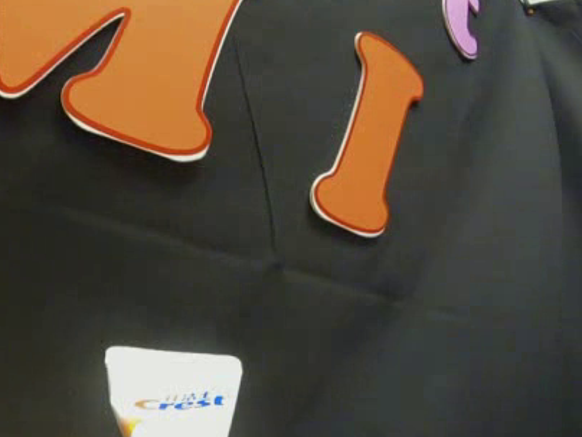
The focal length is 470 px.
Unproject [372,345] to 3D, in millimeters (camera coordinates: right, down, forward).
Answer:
(127, 206, 656)

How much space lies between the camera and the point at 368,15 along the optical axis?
632mm

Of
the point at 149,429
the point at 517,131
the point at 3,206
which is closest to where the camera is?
the point at 149,429

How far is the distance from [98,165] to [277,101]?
0.227 meters

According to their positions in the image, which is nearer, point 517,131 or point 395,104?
point 395,104

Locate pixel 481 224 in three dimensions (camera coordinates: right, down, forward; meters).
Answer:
(0.349, 0.001, 0.790)

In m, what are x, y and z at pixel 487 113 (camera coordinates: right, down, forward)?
(0.405, -0.247, 0.856)

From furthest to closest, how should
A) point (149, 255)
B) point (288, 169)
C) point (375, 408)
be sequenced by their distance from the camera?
point (375, 408) → point (288, 169) → point (149, 255)

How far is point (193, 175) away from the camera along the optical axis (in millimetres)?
459

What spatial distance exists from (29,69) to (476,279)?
2.458ft

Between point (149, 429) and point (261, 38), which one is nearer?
point (149, 429)

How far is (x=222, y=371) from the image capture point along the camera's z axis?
14.4 cm

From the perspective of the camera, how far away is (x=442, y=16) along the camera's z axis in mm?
792

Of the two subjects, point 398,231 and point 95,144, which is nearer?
point 95,144

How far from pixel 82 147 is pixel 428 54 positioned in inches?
24.27

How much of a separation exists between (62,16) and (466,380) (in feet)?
2.774

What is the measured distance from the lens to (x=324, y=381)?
0.607 meters

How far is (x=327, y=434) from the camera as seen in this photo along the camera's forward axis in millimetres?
618

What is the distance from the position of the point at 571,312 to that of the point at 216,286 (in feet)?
2.805

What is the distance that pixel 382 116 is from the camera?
0.650m

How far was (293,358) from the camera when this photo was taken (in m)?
0.566

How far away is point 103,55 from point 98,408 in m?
0.406

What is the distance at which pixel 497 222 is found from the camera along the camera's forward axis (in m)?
0.812
